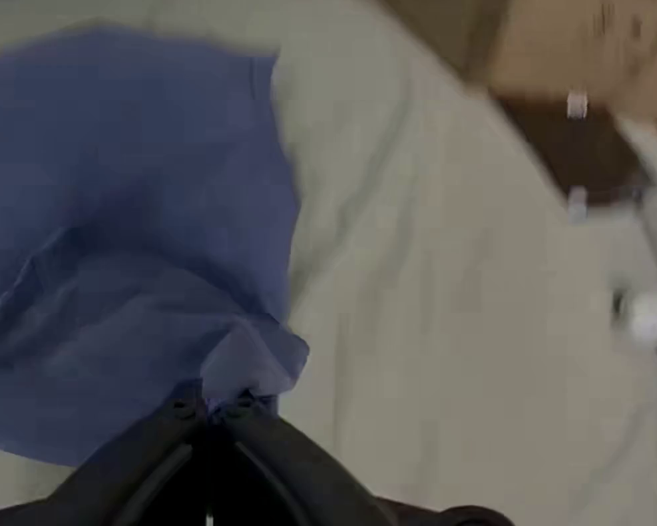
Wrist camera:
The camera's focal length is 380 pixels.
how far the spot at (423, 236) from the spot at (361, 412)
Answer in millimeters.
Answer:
94 mm
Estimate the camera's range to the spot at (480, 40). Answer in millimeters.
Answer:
327 mm
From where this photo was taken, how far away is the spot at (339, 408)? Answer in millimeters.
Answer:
154 mm
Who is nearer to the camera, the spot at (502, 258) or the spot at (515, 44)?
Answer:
the spot at (502, 258)
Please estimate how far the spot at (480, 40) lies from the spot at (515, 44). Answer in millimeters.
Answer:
40 mm
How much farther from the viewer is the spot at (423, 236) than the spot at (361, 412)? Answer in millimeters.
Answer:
45 mm
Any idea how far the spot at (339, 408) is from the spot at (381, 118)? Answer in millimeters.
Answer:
174 mm
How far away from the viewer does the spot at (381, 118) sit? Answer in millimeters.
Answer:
235 mm
